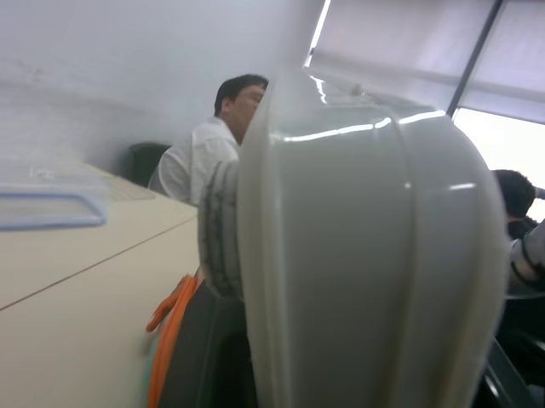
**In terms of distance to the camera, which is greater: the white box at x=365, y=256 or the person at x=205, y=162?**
person

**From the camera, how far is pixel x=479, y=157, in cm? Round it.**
6

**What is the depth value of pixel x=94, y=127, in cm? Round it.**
91

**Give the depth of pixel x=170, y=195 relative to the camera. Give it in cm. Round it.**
93

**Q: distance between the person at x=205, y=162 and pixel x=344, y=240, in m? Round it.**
0.91

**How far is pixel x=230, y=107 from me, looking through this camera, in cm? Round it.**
105

